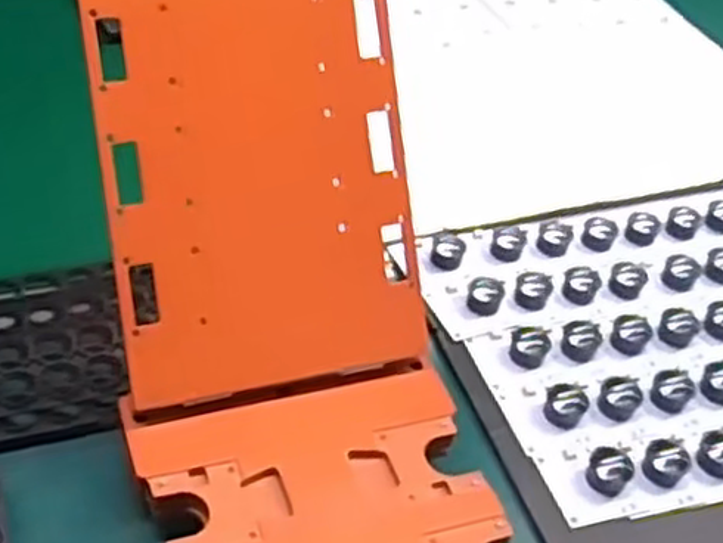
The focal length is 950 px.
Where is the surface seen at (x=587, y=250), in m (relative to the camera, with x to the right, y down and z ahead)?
(0.151, -0.015, 0.665)

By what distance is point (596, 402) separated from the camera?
55.7cm

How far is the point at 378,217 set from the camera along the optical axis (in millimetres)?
505

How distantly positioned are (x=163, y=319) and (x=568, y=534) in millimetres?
232

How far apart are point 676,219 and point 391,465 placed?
0.318m

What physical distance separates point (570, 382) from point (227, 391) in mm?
206

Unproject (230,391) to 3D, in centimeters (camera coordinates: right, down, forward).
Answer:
(-6.6, 6.1, 48.1)

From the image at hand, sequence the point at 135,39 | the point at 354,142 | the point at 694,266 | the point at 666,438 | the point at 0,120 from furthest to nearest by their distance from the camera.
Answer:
the point at 0,120 > the point at 694,266 > the point at 666,438 > the point at 354,142 > the point at 135,39

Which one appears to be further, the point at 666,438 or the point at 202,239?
the point at 666,438

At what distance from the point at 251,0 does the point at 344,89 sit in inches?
2.60

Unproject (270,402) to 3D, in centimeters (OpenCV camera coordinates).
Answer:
(-4.7, 6.7, 49.4)

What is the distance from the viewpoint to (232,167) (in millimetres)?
472

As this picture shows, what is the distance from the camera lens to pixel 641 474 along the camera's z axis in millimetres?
528

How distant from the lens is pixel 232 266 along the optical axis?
1.554 feet

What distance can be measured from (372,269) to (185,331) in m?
0.106

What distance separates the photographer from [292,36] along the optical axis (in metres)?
0.482

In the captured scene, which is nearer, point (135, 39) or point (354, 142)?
point (135, 39)

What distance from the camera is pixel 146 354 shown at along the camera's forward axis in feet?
1.515

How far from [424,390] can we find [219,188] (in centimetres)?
15.6

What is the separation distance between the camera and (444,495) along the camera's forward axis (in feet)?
1.555

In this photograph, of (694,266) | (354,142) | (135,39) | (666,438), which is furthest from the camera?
(694,266)

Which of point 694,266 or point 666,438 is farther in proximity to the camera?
point 694,266

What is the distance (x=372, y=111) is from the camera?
49.9 centimetres
